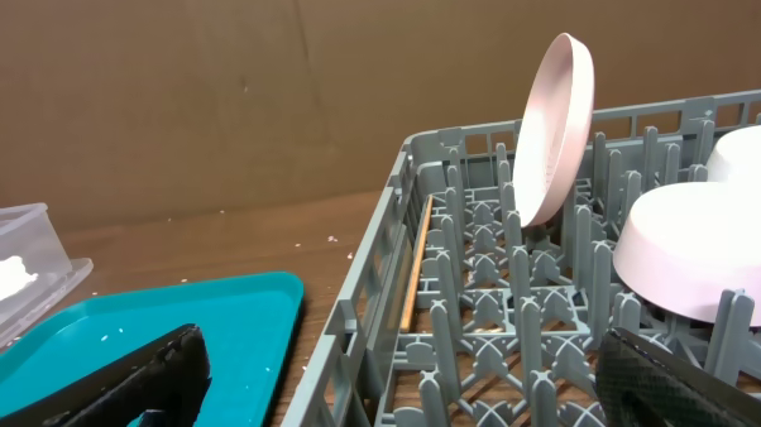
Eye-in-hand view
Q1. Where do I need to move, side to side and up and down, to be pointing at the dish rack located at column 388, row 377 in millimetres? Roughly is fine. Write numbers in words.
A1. left nine millimetres, then down one hundred sixty-six millimetres

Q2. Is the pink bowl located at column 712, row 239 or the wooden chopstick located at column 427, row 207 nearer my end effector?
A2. the pink bowl

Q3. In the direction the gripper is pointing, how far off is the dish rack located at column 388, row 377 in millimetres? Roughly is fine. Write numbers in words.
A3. one hundred forty millimetres

